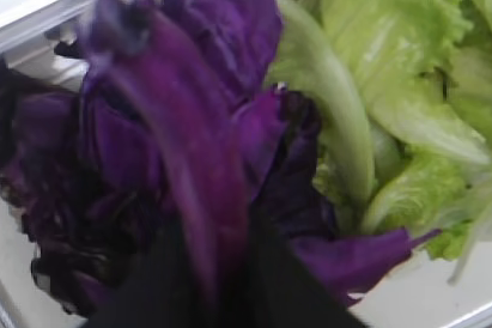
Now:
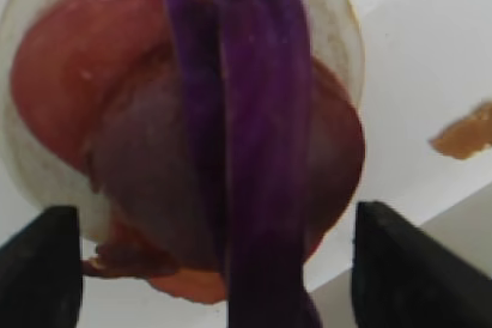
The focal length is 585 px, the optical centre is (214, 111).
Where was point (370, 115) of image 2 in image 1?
out of view
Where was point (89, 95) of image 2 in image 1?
out of view
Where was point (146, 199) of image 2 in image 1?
out of view
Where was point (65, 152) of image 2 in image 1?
out of view
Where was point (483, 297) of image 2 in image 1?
on the gripper
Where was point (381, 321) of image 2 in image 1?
on the gripper
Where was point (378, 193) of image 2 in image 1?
out of view
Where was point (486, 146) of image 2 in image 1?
out of view
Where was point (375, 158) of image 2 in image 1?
out of view
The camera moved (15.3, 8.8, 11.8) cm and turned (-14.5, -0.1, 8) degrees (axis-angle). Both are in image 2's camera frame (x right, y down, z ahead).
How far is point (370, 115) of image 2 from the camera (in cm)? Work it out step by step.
Match in image 1: out of view, so can't triangulate
Depth by eye: about 16.8 cm
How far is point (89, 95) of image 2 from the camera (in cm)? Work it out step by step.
Match in image 1: out of view, so can't triangulate
Depth by eye: about 13.0 cm
